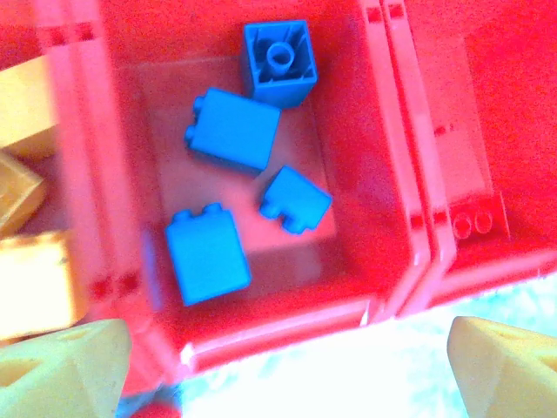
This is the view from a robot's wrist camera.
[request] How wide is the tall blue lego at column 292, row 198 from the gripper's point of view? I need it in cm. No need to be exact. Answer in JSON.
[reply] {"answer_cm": 3}
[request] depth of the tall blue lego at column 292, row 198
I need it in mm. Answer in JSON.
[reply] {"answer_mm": 177}
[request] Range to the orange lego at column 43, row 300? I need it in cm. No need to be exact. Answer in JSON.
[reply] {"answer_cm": 15}
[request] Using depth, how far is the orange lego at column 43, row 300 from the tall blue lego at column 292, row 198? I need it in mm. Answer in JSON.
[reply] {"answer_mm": 123}
